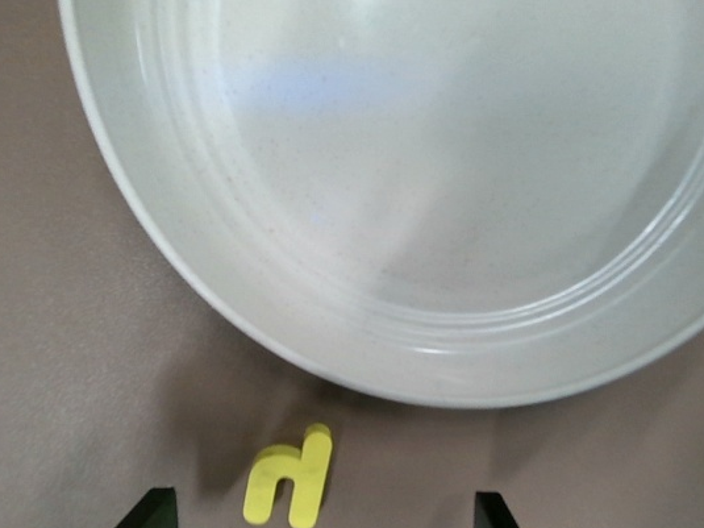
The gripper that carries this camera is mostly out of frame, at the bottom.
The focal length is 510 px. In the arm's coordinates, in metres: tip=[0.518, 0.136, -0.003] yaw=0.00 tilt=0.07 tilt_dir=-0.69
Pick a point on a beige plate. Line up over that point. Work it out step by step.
Beige plate: at (466, 198)
Spot straight below the gripper: (330, 495)
Error right in the image ≈ 0.042 m
Error up in the image ≈ 0.096 m
Image right, in the arm's axes = (cos(yaw), sin(yaw)) = (cos(0.00), sin(0.00)) = (1.000, 0.000)
Image up, in the arm's axes = (-sin(yaw), cos(yaw)) = (0.000, 1.000)
Move = error right * image right + error up * image up = 0.042 * (1.000, 0.000) + 0.096 * (0.000, 1.000) = (0.042, 0.096) m
Target = tip + move = (0.518, 0.136) + (0.042, 0.096) = (0.560, 0.232) m
Length of the move = sqrt(0.042^2 + 0.096^2) = 0.105 m
Already lined up (within 0.02 m)? 0.105 >= 0.02, so no
